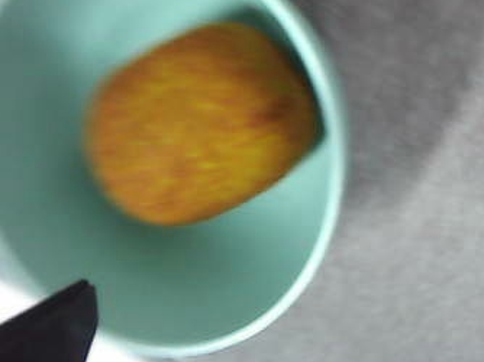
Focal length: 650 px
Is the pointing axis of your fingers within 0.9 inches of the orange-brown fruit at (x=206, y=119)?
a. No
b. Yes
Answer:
a
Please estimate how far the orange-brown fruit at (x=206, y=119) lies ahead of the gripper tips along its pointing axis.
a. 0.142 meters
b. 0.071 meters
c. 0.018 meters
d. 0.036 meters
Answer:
b
